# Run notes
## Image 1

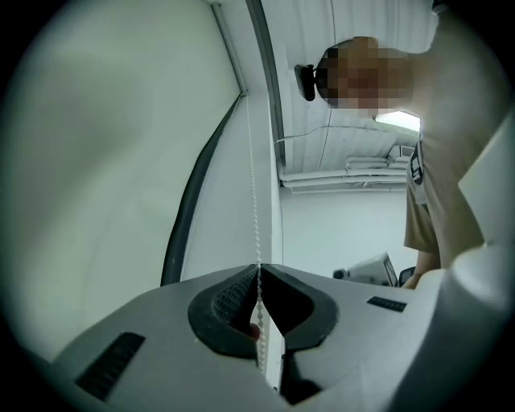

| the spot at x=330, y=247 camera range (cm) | 159 |
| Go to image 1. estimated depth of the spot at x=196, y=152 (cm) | 39 |
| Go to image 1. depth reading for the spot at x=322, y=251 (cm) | 158 |
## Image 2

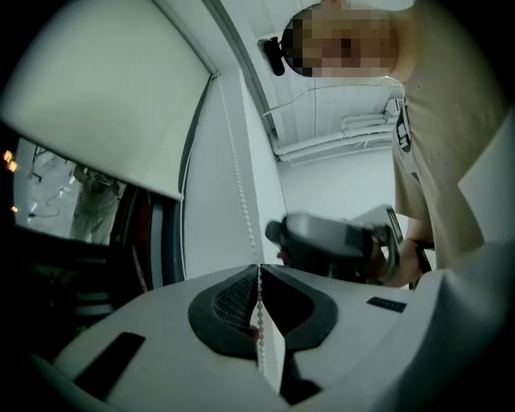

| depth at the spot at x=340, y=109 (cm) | 126 |
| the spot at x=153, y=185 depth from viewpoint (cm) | 27 |
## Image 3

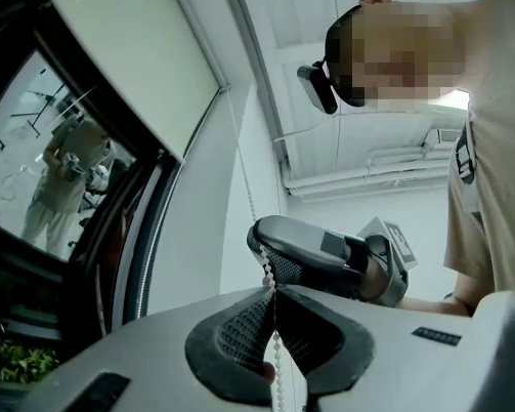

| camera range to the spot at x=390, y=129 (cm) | 133 |
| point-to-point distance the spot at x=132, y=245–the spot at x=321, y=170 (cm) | 221 |
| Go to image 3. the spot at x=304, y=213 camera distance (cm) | 202 |
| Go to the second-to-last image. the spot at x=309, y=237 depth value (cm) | 9 |
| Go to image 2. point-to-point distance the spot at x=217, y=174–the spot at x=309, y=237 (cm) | 31 |
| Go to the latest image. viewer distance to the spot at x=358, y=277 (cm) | 12 |
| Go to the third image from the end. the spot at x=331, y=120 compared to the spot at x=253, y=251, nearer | spot at x=253, y=251 |
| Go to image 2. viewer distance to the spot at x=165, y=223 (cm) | 30 |
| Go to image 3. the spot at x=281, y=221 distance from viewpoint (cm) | 12 |
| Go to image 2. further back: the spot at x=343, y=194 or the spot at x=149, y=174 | spot at x=343, y=194 |
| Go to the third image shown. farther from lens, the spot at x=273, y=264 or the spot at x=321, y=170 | spot at x=321, y=170 |
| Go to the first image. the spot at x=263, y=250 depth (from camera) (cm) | 26 |
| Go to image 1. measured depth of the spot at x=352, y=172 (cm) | 148 |
